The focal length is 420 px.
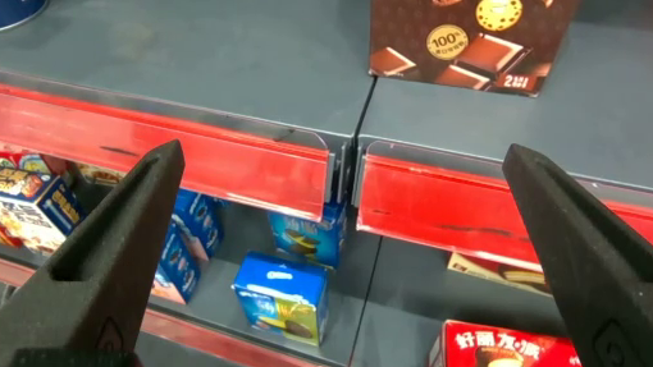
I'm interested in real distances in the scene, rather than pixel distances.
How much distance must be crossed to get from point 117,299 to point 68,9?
0.315m

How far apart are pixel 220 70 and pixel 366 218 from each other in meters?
0.126

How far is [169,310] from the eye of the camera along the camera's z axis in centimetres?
53.0

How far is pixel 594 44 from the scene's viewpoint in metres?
0.251

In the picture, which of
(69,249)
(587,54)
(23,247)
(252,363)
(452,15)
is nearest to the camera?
(69,249)

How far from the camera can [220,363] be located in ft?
1.867

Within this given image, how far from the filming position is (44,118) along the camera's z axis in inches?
10.43

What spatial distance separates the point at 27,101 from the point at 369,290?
0.437 meters

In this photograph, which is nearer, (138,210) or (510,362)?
(138,210)

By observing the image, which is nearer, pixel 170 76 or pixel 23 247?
pixel 170 76

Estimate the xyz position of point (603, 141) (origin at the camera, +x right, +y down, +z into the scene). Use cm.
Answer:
(13.5, -2.1, 20.4)

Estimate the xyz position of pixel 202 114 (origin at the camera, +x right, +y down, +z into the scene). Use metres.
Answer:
(-0.070, -0.039, 0.234)

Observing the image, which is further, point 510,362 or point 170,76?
point 510,362

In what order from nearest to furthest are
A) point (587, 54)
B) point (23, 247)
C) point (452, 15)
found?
1. point (452, 15)
2. point (587, 54)
3. point (23, 247)

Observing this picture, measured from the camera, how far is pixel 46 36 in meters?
0.285

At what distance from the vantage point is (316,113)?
22.6 centimetres

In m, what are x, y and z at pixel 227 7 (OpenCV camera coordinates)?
(-0.072, -0.128, 0.297)

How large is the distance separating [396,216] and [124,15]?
0.243m

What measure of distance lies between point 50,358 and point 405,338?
1.677ft

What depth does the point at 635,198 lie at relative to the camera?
188 mm

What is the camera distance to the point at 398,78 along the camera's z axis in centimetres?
23.7

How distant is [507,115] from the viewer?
21.9 centimetres

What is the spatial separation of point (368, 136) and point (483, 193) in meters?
0.062
